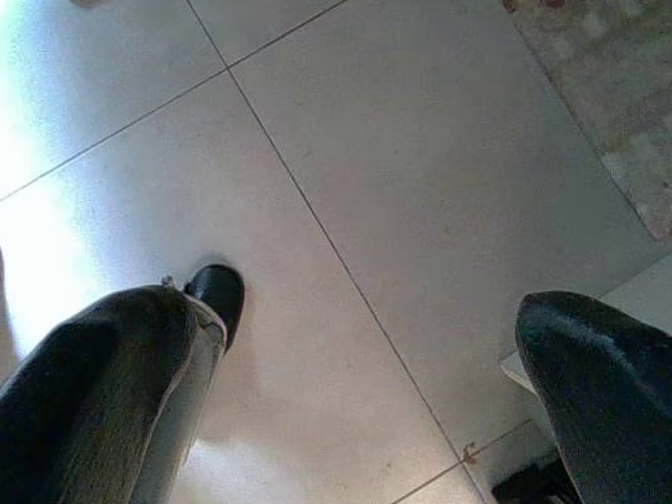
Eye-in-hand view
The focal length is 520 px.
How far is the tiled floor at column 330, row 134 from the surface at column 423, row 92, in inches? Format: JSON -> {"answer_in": 5.0}
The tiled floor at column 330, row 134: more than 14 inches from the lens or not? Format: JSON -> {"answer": true}
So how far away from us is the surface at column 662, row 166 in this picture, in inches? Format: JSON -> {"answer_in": 27.0}
